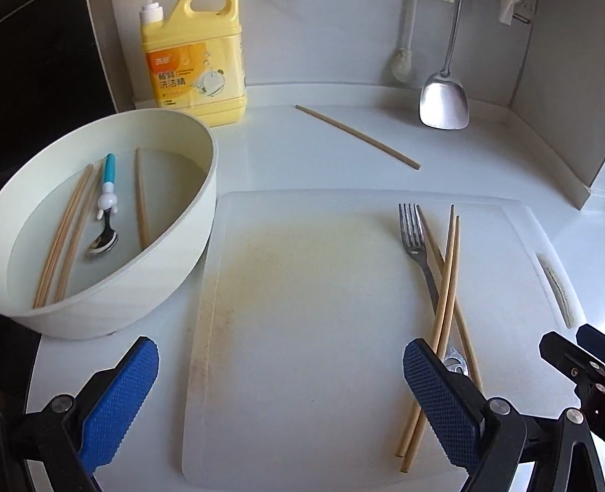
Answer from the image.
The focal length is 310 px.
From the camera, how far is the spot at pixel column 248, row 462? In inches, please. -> Estimated at 6.3 in.
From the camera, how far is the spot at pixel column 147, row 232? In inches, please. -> Estimated at 10.3 in.
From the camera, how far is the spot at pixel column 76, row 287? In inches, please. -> Estimated at 8.7 in.
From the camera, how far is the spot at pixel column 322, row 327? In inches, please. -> Estimated at 8.8 in.
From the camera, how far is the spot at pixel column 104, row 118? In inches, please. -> Estimated at 12.4 in.
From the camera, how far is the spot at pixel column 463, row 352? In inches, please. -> Estimated at 8.2 in.
